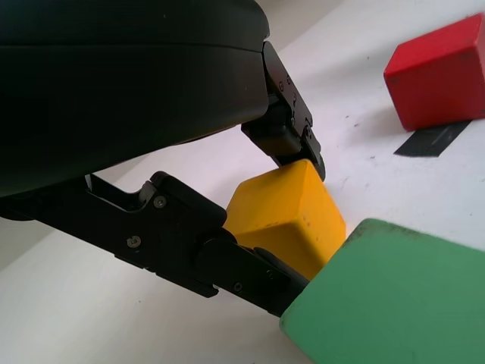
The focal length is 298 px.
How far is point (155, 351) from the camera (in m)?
0.183
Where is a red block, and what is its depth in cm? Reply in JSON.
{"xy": [440, 72], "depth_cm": 16.6}
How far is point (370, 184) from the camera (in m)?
0.186
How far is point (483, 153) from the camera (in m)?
0.159
